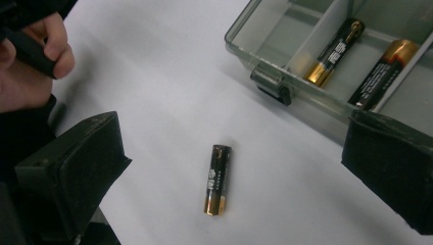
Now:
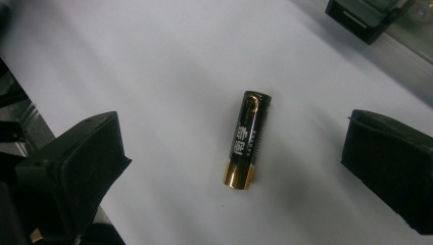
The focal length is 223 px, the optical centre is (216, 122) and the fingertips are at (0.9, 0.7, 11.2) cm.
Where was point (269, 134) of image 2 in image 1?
[233, 174]
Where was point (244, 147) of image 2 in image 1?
[214, 183]
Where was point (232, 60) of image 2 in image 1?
[205, 124]
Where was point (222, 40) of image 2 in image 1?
[198, 111]
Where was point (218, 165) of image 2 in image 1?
[199, 200]
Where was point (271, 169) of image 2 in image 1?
[237, 200]
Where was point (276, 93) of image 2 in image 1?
[236, 144]
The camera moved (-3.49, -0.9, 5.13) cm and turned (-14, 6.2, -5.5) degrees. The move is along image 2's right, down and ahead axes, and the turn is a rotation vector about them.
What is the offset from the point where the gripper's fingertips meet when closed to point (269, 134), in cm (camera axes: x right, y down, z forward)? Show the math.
Match in image 1: (233, 174)
Lens distortion: small
Corrected for the turn = (233, 174) rotated by (14, -6.2, 5.5) degrees = (206, 119)
Parallax in x = 206 - 269 = -63 px
Pixels from centre = 206 - 216 = -10 px
Depth = (focal length × move right - pixels from centre × move ahead) / parallax = (223 × (-3.49) - (-10) × 5.13) / (-63) = (-778.27 - (-51.3)) / (-63) = -726.97 / (-63) = 11.5 cm
Right of the camera = (x - centre x) × depth / focal length = (269 - 216) × 11.5 / 223 = 2.7 cm
Down from the camera = (y - centre y) × depth / focal length = (134 - 122) × 11.5 / 223 = 0.6 cm
Offset = (right, down, depth) - fingertips = (2.7, 0.6, 11.5) - (0.9, 0.7, 11.2) = (1.8, -0.1, 0.3) cm
Between the fingers? yes
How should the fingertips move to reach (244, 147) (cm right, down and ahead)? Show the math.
Match in image 1: (214, 183)
Lens distortion: small
Corrected for the turn = (214, 183) rotated by (14, -6.2, 5.5) degrees = (187, 126)
Parallax in x = 187 - 244 = -57 px
Pixels from centre = 187 - 216 = -29 px
Depth = (focal length × move right - pixels from centre × move ahead) / parallax = (223 × (-3.49) - (-29) × 5.13) / (-57) = (-778.27 - (-148.77)) / (-57) = -629.5 / (-57) = 11.0 cm
Right of the camera = (x - centre x) × depth / focal length = (244 - 216) × 11.0 / 223 = 1.4 cm
Down from the camera = (y - centre y) × depth / focal length = (147 - 122) × 11.0 / 223 = 1.2 cm
Offset = (right, down, depth) - fingertips = (1.4, 1.2, 11.0) - (0.9, 0.7, 11.2) = (0.5, 0.5, -0.2) cm
Between the fingers? yes
